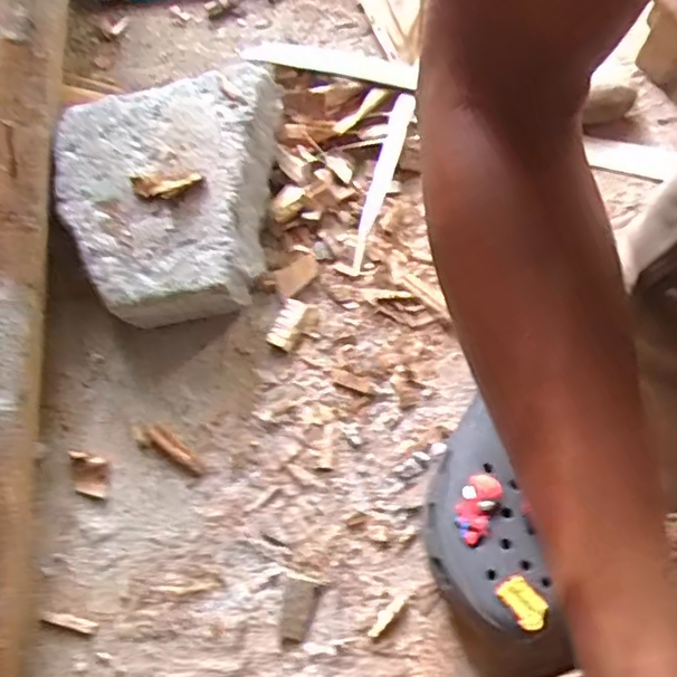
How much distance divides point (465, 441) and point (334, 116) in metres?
0.34

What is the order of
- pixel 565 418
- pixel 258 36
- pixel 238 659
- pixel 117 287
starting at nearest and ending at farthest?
pixel 565 418 < pixel 238 659 < pixel 117 287 < pixel 258 36

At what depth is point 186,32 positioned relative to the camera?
0.69m

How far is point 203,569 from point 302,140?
379mm

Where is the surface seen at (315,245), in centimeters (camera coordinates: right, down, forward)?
(-2.0, -8.1, 58.5)

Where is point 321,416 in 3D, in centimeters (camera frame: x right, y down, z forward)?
(-1.4, 6.2, 53.2)

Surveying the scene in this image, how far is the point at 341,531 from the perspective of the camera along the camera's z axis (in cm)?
50.1

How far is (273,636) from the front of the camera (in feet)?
1.56

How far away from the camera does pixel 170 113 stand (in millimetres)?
560

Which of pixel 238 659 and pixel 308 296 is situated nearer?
pixel 238 659

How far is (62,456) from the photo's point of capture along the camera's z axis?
1.726 feet

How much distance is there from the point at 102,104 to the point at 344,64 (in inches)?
9.21

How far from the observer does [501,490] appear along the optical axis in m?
0.45

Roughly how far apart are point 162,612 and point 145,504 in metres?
0.08

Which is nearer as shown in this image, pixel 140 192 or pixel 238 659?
pixel 238 659

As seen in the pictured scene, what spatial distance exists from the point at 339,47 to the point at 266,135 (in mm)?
155

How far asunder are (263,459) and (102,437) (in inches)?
5.16

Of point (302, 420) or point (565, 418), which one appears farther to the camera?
point (302, 420)

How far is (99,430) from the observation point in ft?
1.76

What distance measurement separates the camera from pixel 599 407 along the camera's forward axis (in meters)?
0.26

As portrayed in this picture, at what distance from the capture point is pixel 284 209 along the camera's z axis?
1.923ft

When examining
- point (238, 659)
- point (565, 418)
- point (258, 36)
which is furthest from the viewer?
point (258, 36)

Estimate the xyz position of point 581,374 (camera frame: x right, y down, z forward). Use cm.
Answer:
(9.4, 1.4, 25.8)
